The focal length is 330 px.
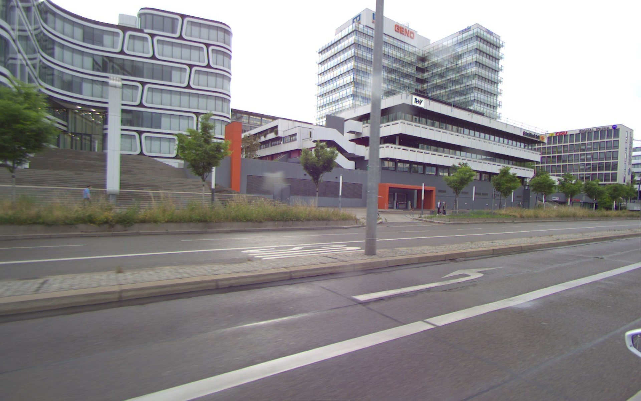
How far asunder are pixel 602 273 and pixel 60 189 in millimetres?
30938

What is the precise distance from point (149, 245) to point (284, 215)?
397 inches

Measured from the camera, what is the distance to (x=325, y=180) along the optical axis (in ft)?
154

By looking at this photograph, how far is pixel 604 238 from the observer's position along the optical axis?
15.1m

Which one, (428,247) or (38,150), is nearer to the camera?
(428,247)

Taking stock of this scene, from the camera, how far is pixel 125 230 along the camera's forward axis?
1472 cm

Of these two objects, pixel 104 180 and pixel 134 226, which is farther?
pixel 104 180

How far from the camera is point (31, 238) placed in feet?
37.9

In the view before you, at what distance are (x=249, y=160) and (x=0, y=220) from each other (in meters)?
28.3

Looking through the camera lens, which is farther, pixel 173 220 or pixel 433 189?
pixel 433 189

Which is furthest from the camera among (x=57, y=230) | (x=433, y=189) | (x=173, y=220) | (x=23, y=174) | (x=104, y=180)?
(x=433, y=189)

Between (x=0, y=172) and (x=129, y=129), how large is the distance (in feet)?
82.7

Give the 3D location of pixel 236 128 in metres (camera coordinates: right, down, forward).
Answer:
(-10.17, -8.46, 38.79)

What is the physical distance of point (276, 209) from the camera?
20153 mm

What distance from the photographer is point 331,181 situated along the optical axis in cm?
4773

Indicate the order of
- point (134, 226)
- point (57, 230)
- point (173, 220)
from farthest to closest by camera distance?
point (173, 220) → point (134, 226) → point (57, 230)

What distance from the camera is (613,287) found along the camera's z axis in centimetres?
622

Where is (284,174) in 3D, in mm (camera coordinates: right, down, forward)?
(-5069, -3628, 43336)

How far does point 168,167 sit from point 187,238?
33.6 metres

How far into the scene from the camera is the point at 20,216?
43.6 ft

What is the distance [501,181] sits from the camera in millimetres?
39427

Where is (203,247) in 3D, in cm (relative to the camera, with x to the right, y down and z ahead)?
(-362, 130, 994)

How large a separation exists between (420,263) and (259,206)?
1318 cm
